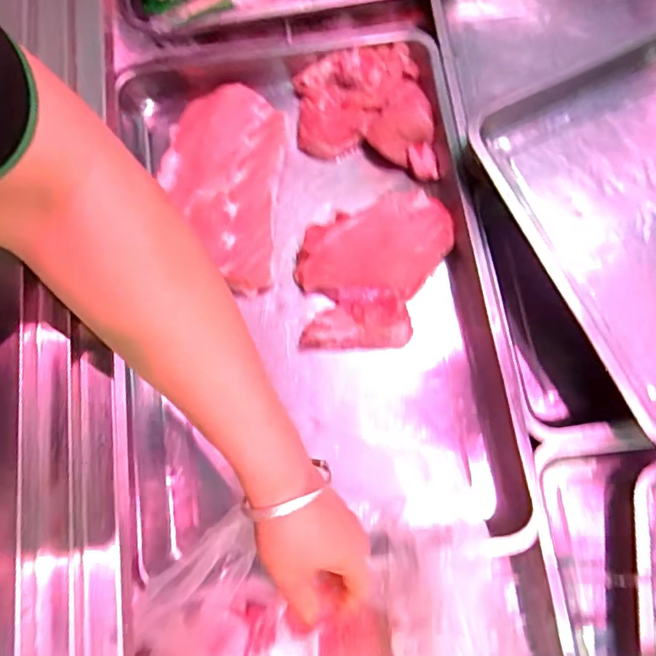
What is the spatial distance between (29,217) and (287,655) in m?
0.445

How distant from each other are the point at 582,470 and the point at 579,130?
369 millimetres

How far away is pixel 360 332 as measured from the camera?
561 mm

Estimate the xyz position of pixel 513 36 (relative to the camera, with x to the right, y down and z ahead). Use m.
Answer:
(0.242, -0.380, 0.679)

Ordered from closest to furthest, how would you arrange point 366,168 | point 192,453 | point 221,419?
point 221,419, point 192,453, point 366,168

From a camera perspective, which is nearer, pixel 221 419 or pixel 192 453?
pixel 221 419

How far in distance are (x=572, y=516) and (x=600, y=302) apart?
0.777 ft

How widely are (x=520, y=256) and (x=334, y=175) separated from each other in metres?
0.241

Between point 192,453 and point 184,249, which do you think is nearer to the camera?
point 184,249

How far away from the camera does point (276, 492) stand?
0.331 metres

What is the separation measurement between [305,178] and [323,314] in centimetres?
18.0

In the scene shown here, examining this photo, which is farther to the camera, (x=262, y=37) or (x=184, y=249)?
(x=262, y=37)

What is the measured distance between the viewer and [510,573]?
526mm

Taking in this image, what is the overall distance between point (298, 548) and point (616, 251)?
1.548 feet

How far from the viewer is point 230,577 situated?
46.4 cm

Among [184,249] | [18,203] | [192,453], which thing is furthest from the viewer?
[192,453]

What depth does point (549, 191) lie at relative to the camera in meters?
0.576

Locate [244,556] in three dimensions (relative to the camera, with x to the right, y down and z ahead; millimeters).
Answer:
(-74, 203, 462)

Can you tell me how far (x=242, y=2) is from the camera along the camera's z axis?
2.106ft

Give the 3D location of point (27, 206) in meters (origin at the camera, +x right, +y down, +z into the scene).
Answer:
(-0.137, -0.055, 0.237)

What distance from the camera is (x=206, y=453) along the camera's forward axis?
581 millimetres

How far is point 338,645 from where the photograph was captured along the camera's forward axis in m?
0.495

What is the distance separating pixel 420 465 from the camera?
0.550 meters
